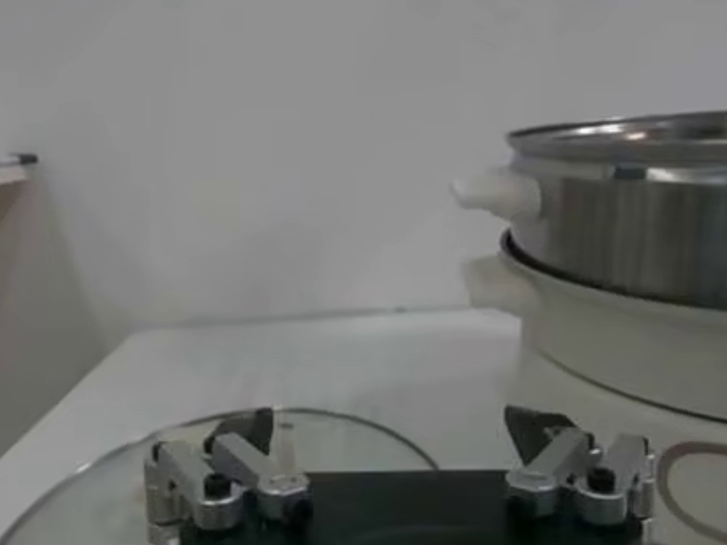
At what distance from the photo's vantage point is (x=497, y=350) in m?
0.583

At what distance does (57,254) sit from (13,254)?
0.055 m

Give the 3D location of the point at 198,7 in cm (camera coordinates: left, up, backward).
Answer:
(17.8, 28.4, -62.2)

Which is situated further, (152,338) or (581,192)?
(152,338)

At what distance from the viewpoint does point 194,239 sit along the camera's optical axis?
69.0 cm

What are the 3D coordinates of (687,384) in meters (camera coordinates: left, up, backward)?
(-0.157, -0.054, -0.278)

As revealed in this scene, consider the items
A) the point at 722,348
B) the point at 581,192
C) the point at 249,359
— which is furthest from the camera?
the point at 249,359

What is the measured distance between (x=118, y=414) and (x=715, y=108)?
691 mm

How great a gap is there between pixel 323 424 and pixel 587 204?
0.885ft

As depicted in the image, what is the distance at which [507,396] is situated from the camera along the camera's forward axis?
0.491 metres

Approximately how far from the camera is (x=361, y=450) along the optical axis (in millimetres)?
421

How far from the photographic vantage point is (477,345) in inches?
23.45

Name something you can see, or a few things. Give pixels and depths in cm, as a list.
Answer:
- steamer (708, 234): 25.2 cm

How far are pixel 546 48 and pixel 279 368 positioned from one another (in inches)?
17.34

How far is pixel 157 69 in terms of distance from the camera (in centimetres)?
64.0

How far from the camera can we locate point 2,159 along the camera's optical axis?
0.646 meters

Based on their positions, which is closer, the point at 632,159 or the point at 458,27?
the point at 632,159

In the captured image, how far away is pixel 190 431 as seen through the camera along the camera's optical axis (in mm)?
470
